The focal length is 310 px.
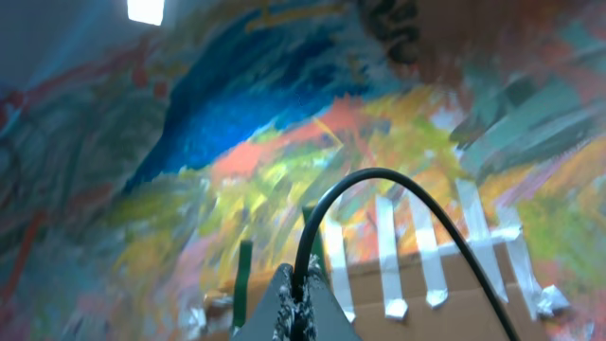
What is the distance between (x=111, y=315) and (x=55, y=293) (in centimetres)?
33.5

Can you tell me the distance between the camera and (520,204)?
817mm

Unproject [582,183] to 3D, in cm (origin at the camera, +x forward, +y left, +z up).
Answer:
(78.3, -71.7, -3.2)

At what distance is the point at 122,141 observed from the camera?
1437 mm

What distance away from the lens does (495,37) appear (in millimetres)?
995

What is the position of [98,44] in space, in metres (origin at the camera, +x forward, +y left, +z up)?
(1.687, 1.140, 0.697)

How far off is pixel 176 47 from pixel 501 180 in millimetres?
1513

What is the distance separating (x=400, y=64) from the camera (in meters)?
1.094

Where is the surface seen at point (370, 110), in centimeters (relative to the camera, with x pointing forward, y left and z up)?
(107.6, -23.3, 21.2)

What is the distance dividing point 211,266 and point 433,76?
1.003 metres

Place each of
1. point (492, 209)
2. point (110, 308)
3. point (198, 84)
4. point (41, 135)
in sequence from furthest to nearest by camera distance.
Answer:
1. point (41, 135)
2. point (198, 84)
3. point (110, 308)
4. point (492, 209)

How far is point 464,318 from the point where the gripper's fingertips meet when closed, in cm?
86.7

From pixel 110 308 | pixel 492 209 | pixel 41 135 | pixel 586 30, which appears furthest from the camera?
pixel 41 135

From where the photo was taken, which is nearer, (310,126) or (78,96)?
(310,126)

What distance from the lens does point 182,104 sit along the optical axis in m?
1.397

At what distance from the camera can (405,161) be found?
0.968 meters

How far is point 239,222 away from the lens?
1.101 m

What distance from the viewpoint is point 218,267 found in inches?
42.03

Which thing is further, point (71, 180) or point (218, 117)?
point (71, 180)

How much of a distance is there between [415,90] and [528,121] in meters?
0.342

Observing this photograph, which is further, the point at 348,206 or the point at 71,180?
the point at 71,180

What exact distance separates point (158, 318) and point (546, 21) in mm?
1617

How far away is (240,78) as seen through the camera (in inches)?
52.62

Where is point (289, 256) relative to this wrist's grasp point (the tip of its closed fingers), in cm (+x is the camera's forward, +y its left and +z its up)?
(90.1, 4.6, -24.2)

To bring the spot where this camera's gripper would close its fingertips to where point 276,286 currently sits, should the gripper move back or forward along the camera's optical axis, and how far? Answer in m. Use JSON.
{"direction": "back", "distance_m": 0.019}

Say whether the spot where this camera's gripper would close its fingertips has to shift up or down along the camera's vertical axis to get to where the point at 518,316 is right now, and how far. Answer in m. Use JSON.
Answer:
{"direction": "down", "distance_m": 0.321}

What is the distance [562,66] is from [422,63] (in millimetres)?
391
